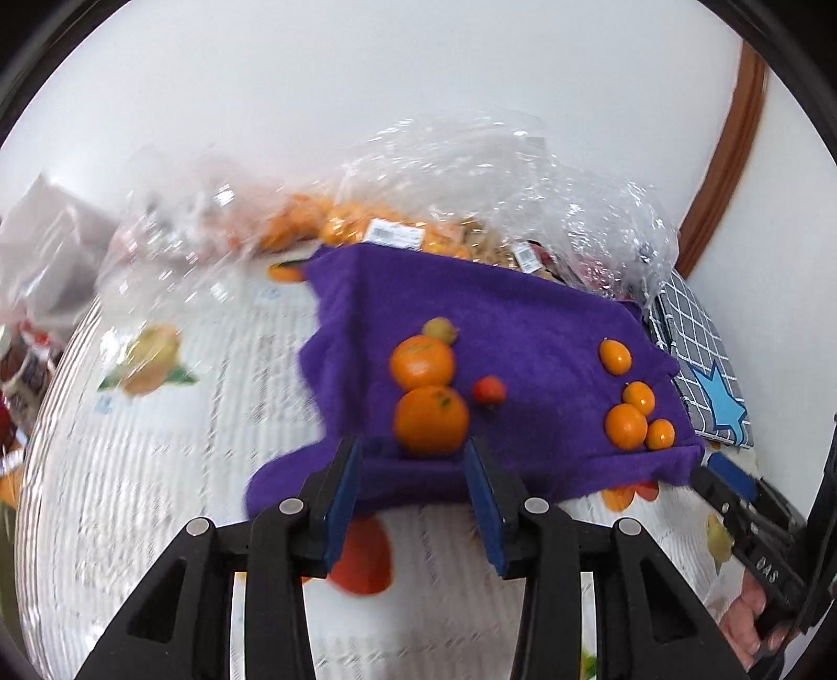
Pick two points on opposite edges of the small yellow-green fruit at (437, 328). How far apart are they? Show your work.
True size ≈ 2.5 cm
Edges: (425, 323), (456, 336)
Apparent size = √((456 − 425)² + (336 − 323)²) = 34 px
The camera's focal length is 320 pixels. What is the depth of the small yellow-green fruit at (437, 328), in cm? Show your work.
Distance from the camera = focal length × true size ÷ apparent size = 320 × 2.5 ÷ 34 = 23.5 cm
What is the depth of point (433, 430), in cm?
16.8
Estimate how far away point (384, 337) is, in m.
0.244
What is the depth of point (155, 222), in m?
0.188
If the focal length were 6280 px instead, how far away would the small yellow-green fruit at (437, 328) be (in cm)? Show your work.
Distance from the camera = focal length × true size ÷ apparent size = 6280 × 2.5 ÷ 34 = 461.8 cm
